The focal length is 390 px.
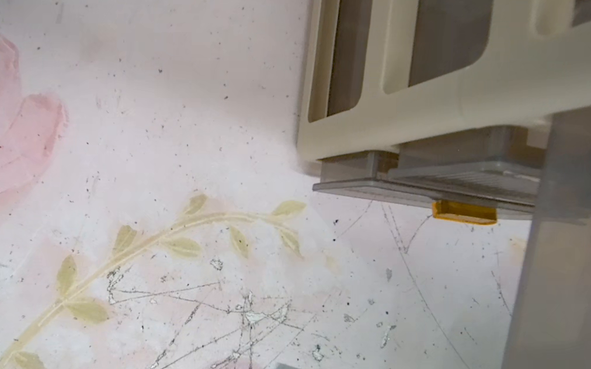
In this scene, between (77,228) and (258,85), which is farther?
(258,85)

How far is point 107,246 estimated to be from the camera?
0.245 meters

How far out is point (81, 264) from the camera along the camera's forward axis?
0.771ft

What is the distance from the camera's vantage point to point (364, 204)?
1.146 feet

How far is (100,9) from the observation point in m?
0.252

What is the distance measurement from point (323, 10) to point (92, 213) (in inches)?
8.32

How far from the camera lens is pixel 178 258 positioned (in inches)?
10.60

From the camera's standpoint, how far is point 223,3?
29.7cm

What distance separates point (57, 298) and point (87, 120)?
114 mm

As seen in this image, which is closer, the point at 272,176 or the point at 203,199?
the point at 203,199

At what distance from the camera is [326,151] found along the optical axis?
0.927 feet

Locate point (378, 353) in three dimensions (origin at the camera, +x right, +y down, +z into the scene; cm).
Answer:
(6.6, 13.5, 35.1)

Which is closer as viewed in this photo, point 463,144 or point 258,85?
point 463,144

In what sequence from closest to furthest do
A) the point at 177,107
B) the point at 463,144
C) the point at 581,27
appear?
1. the point at 581,27
2. the point at 463,144
3. the point at 177,107

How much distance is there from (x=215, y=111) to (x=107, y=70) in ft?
0.262

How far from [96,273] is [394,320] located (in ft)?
0.823

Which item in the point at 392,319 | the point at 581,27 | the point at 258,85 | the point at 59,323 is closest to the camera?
the point at 581,27

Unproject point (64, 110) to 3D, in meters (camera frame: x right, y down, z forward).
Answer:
(-0.151, -0.047, 0.236)

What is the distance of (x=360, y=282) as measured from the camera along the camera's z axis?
34.5 centimetres

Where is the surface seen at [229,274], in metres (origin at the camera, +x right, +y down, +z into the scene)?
(-0.050, 0.063, 0.288)

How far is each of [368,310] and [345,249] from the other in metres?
0.053

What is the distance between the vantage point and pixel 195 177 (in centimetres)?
27.9

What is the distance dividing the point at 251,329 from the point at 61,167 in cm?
17.7
